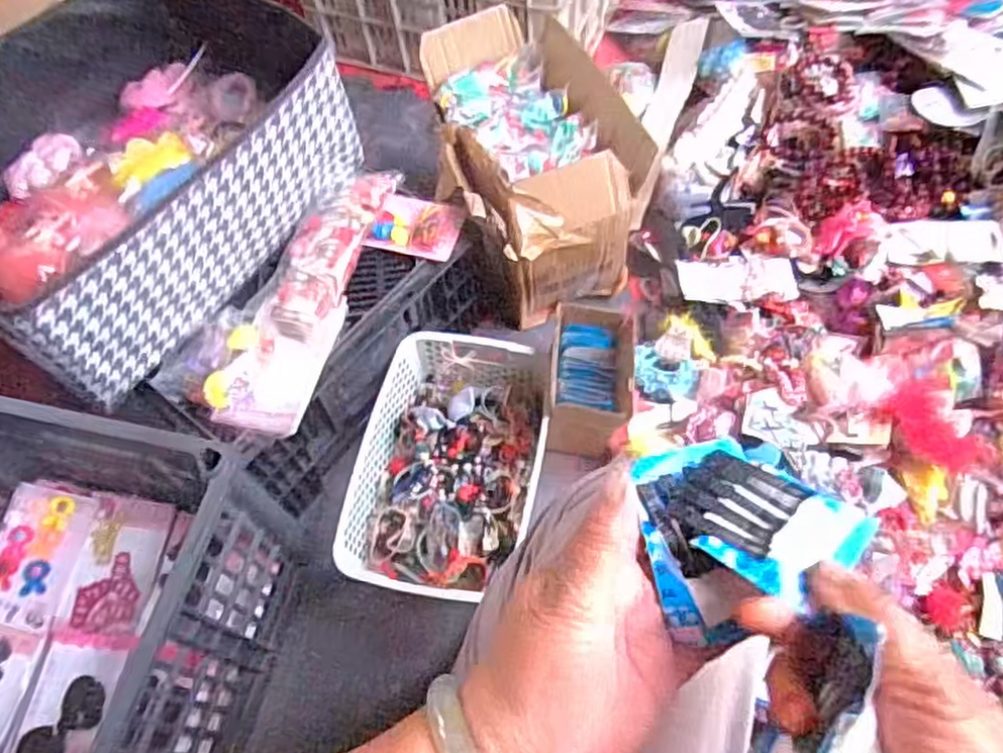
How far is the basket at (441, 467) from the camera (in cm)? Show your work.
Edge pixels: (477, 336), (417, 595)
Actual size: about 30.2 cm
Size in the image = sqrt((477 - 417)^2 + (595 - 336)^2) = 266 px
Focal length: about 720 px
Depth = focal length * actual size / size in the image = 720 * 30.2 / 266 = 81.7 cm
